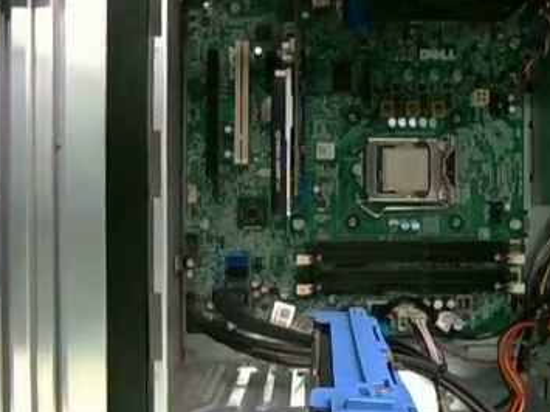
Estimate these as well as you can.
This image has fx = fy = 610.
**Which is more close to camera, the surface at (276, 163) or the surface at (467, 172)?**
It looks like the surface at (276, 163) is nearer.

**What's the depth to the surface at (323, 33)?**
Around 436 millimetres.

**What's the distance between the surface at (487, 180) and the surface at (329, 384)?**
Roughly 302 millimetres in a straight line.

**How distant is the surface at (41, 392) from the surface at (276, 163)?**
My estimate is 257 millimetres.

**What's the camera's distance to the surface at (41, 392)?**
Maybe 465 millimetres.

